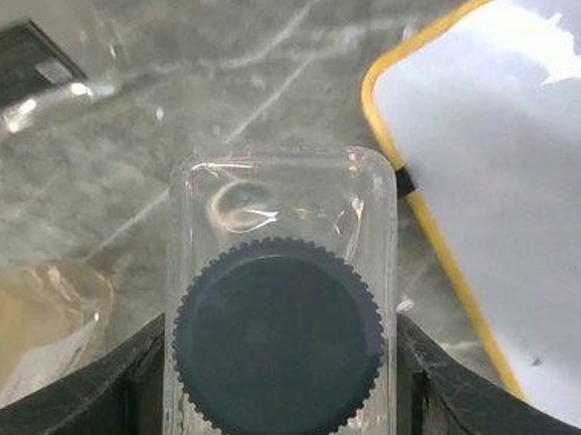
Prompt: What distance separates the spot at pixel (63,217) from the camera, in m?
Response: 0.317m

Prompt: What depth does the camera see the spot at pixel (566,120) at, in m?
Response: 0.263m

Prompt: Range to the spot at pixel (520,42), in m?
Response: 0.265m

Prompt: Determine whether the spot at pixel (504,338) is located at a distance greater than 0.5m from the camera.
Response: no

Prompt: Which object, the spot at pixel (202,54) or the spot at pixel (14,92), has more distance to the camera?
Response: the spot at pixel (202,54)

